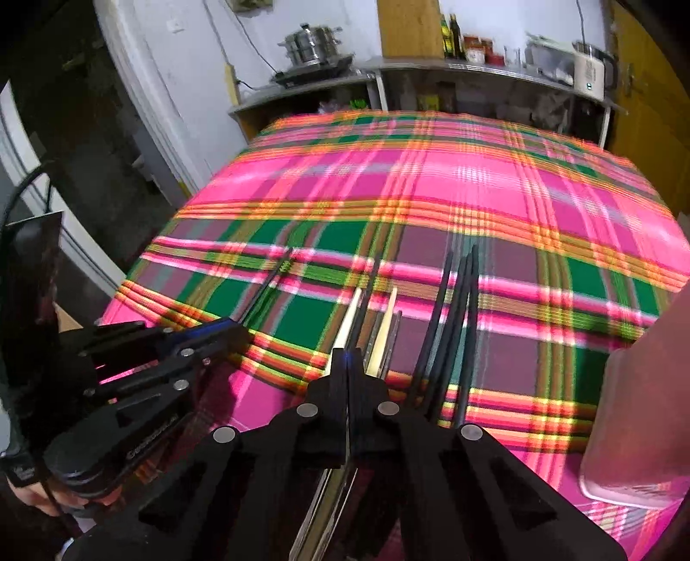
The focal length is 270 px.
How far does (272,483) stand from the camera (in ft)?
0.16

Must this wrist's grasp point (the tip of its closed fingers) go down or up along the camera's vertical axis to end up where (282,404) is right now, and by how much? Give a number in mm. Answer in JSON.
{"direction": "down", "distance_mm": 32}

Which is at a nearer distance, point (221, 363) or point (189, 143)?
point (221, 363)

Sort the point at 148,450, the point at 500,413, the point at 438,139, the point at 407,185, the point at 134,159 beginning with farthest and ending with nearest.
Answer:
the point at 134,159
the point at 438,139
the point at 407,185
the point at 500,413
the point at 148,450

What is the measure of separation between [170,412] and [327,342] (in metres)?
0.10

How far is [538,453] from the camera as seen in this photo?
0.299 feet

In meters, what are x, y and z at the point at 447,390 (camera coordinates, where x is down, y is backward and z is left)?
(0.054, -0.129, -0.056)

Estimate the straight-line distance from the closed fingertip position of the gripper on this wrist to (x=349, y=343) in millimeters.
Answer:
29

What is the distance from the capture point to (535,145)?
25.5 cm

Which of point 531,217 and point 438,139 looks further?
point 438,139

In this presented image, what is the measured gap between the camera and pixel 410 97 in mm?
1031

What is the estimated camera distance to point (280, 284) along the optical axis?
200mm

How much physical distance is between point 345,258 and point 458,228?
91 millimetres

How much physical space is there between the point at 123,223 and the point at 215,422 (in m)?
3.10

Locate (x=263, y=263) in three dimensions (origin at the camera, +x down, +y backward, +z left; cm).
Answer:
(-2.3, -21.8, 6.7)

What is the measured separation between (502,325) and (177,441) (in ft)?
0.73

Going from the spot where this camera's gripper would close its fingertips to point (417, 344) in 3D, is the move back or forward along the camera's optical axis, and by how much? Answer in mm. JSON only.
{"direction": "forward", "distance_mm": 19}

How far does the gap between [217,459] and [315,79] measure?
49.07 inches

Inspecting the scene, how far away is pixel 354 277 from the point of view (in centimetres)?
18.7

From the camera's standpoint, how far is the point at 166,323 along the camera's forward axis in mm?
207

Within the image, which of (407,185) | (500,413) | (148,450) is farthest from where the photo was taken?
(407,185)

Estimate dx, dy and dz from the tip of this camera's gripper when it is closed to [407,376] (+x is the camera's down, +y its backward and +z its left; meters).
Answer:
(0.012, -0.010, -0.035)

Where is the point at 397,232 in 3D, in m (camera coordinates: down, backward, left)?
(-0.044, -0.199, -0.042)

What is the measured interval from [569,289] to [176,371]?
246 mm

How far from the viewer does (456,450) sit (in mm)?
62

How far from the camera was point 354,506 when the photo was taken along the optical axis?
0.10m

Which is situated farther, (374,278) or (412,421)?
(374,278)
